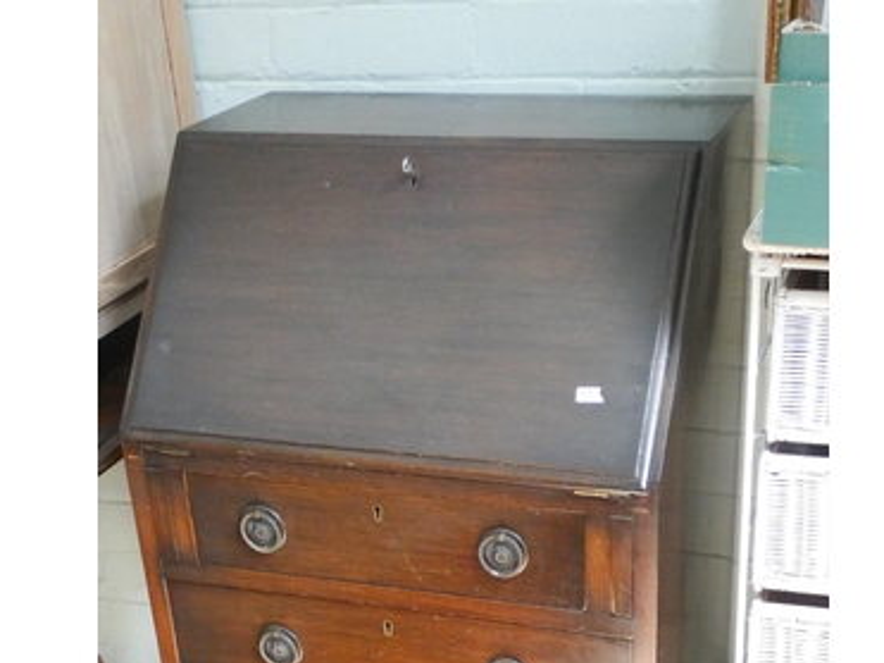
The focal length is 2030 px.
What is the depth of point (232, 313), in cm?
214.3
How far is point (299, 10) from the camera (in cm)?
246.0
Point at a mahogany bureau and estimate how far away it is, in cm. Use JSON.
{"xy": [430, 504], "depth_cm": 206.9}
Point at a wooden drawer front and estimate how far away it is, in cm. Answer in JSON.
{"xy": [408, 661], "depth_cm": 217.6}
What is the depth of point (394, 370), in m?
2.073
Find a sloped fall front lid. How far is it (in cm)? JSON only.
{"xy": [430, 277], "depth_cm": 208.3}
